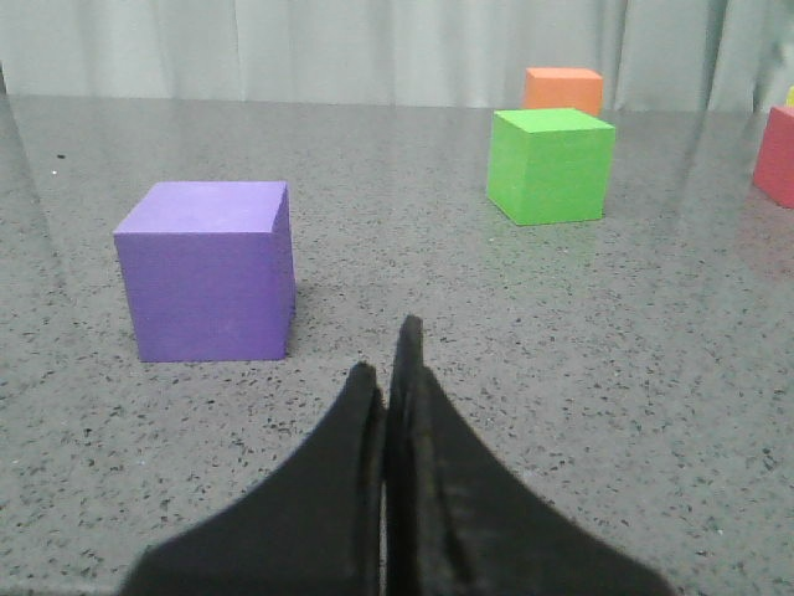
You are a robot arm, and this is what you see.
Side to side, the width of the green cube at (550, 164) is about 3.2 in.
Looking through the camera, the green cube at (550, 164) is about 15.1 in away.
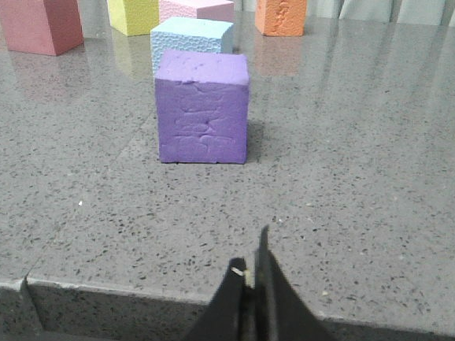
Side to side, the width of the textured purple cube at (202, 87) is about 2.2 in.
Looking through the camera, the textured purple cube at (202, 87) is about 9.4 in away.
